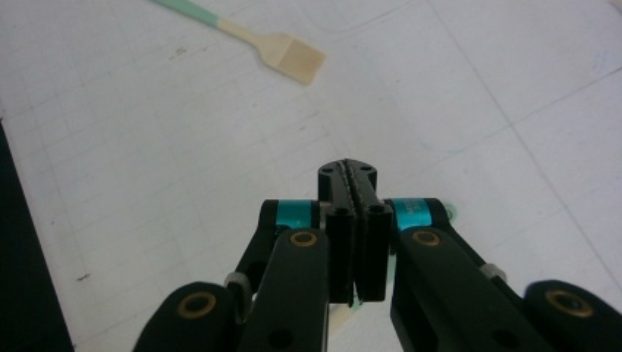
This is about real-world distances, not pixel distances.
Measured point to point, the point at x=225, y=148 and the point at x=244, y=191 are thirty-eight millimetres apart.
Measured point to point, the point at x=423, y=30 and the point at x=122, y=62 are two hundred fifty-eight millimetres apart.
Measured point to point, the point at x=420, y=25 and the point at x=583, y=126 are one hundred fifty millimetres apart.
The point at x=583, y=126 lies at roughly two hundred forty-six millimetres from the camera.
